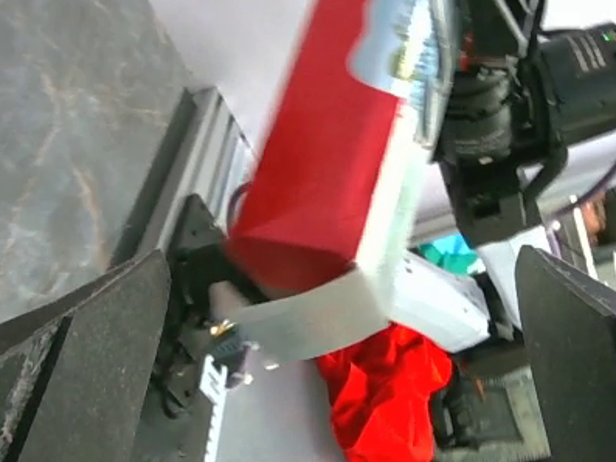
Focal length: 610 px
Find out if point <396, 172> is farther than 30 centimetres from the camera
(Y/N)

N

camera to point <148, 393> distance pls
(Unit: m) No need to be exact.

around 0.42 metres

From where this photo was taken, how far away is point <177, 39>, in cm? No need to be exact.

around 68 centimetres

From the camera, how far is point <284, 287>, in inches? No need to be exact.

around 7 inches

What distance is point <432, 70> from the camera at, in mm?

around 204 millimetres

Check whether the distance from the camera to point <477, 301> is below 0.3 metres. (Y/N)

N

